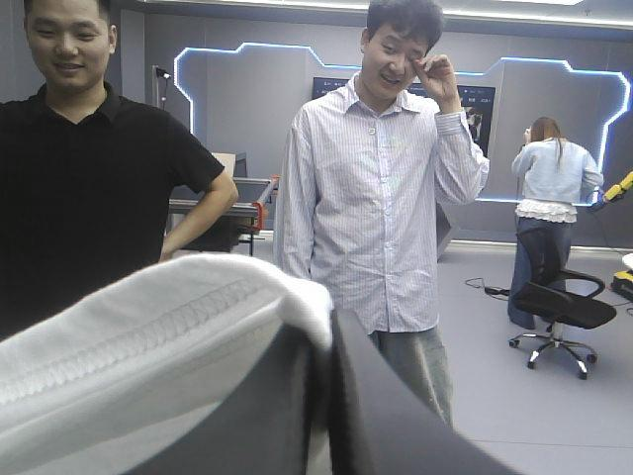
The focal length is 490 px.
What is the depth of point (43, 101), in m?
0.926
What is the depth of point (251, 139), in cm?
442.4
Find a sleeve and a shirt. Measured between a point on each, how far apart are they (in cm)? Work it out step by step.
Sleeve: pixel (293, 241), depth ≈ 99.9 cm
Shirt: pixel (366, 173), depth ≈ 97.0 cm
Difference in the image plane ≈ 20.1 cm
Depth difference = 99.9 − 97.0 = 2.9 cm
Total distance = √(difference in the image plane² + depth difference²) = √(20.1² + 2.9²) = 20.3 cm
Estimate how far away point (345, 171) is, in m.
0.969
